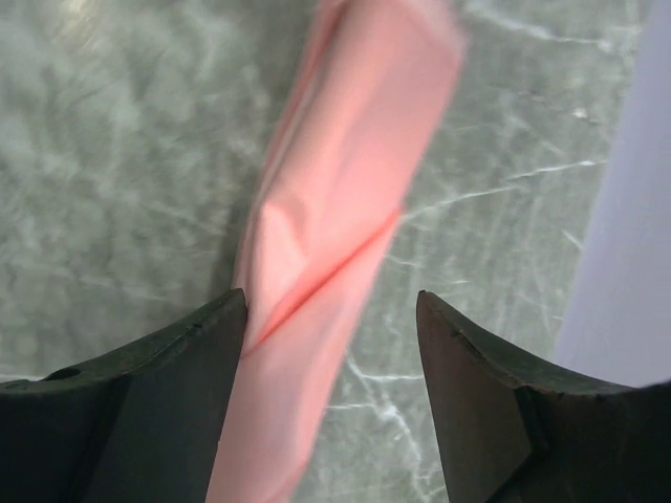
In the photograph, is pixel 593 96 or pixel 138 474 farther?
pixel 593 96

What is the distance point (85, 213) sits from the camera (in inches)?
5.55

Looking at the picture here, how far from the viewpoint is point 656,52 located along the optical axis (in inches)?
15.83

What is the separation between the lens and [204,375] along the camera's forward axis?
0.105 metres

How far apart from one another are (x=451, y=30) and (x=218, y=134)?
0.467 feet

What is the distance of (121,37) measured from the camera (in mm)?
134

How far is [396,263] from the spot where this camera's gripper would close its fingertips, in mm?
110

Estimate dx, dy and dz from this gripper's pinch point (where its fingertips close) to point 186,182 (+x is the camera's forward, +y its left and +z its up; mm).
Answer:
(11, 56, 44)

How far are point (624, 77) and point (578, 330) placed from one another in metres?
0.266

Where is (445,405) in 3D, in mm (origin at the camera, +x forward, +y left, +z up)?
(103, -26, -39)

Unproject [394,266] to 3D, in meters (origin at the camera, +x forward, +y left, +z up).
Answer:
(0.252, -0.031, -0.011)

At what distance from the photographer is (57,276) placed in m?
0.141

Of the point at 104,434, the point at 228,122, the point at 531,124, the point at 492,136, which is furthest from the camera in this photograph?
the point at 531,124

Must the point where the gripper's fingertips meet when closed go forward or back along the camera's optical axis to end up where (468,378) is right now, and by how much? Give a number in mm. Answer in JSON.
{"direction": "back", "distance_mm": 65}

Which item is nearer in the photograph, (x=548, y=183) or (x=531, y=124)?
(x=531, y=124)

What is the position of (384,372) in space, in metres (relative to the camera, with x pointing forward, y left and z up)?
(0.273, -0.027, -0.082)

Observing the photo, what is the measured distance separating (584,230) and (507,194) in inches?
6.79

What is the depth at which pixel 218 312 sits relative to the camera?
0.385 feet

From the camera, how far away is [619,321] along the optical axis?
42.9cm

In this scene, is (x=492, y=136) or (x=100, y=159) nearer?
(x=100, y=159)

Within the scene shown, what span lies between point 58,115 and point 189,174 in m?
0.045

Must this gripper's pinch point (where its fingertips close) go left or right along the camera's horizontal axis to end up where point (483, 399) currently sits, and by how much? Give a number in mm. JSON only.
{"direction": "right", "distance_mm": 31}

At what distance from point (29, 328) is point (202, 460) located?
8.5 cm

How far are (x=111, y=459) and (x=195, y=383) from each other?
33mm

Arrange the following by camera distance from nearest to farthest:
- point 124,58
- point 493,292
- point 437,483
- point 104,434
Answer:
point 104,434, point 124,58, point 493,292, point 437,483

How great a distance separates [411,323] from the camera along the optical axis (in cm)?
27.8

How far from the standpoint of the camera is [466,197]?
27.9 centimetres
